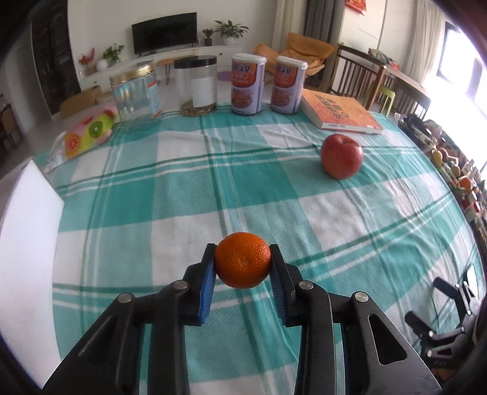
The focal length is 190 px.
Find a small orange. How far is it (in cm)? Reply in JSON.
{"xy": [242, 255], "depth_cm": 9.7}
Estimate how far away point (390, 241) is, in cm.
19.1
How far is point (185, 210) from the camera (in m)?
0.208
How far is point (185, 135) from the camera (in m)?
0.296
